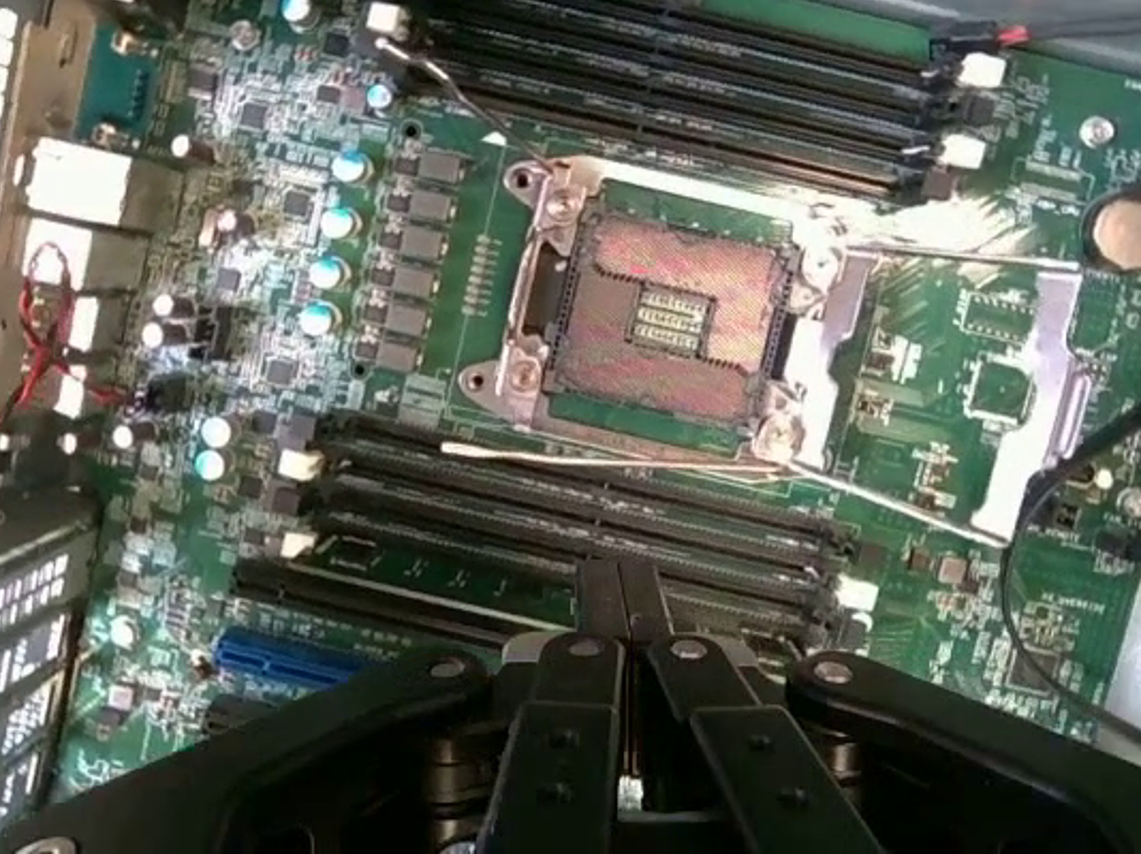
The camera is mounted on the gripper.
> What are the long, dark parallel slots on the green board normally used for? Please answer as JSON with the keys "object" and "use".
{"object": "memory slots", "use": "holding RAM modules and connecting them to the motherboard"}
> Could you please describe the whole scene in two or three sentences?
A green computer motherboard sits inside a case, with an open metal-framed processor socket in the middle and dark memory slots on either side of it. Rows of small components and ports run along the left, along with a thin red wire and a blue expansion slot. A black gripper with its fingers together reaches in from the bottom of the view.
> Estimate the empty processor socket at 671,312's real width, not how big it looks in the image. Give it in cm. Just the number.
5.8
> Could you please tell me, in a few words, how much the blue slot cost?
Can't tell from the photo.
